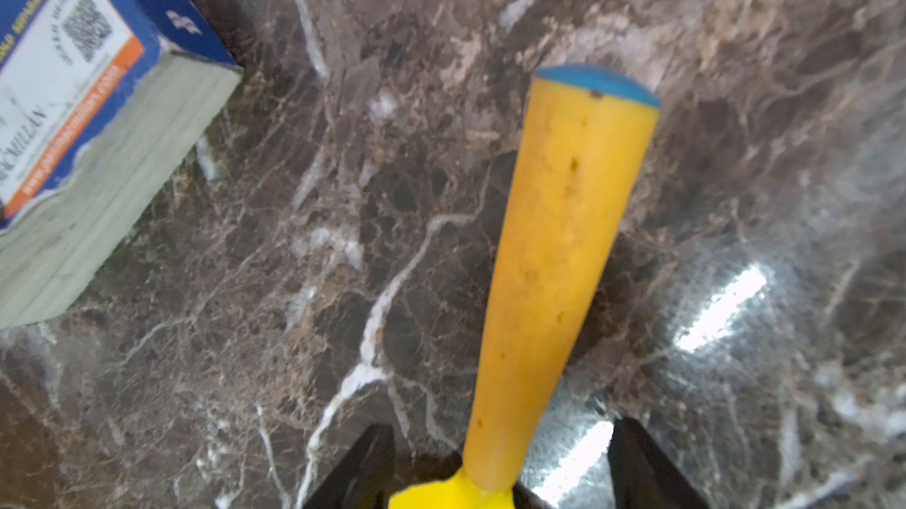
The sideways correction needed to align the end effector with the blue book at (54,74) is 12.1 cm to the left.
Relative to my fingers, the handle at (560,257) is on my right.
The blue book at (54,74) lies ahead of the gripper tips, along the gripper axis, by 4.5 cm.
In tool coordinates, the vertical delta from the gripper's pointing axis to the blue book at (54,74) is 7.9 cm up.
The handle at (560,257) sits 7.5 cm from the camera.
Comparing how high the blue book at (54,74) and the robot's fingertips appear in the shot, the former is higher.
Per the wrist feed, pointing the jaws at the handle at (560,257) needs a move up.
